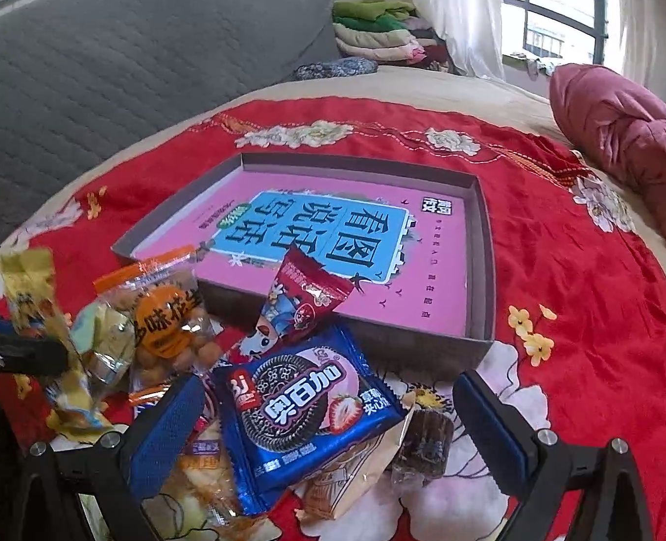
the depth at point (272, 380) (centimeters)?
11.3
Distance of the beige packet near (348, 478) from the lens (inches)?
3.9
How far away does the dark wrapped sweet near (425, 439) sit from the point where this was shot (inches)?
4.5
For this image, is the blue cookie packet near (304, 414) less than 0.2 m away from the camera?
Yes.
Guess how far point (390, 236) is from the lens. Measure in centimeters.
25.9
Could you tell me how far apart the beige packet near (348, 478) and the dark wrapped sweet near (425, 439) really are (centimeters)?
3.9
